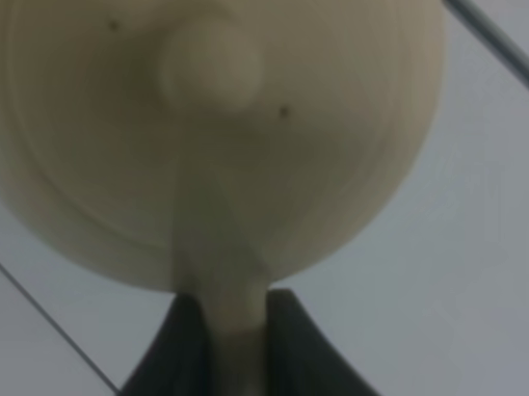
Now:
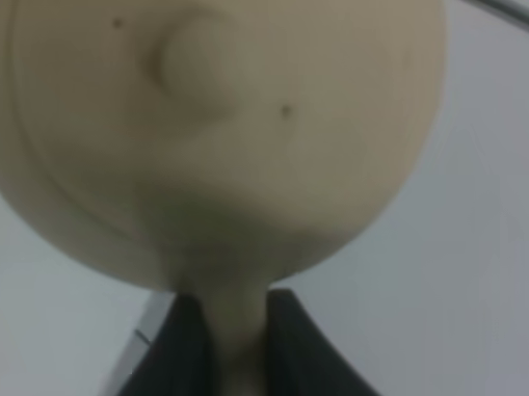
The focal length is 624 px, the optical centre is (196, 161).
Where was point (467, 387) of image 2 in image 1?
hidden
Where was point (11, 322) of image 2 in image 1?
out of view
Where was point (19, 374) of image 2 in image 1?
out of view
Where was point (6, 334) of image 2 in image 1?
out of view
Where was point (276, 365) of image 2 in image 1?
on the gripper
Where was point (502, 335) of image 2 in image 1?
[313, 266]
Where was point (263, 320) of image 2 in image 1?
on the gripper
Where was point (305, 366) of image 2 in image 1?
on the gripper
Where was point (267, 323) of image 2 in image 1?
on the gripper
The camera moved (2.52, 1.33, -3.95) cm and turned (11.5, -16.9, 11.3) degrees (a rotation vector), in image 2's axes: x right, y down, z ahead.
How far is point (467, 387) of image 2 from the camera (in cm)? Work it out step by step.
In image 1: hidden, so can't triangulate
Estimated depth ≈ 45.2 cm
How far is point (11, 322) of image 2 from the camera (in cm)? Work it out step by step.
In image 1: out of view, so can't triangulate
Estimated depth ≈ 35.1 cm
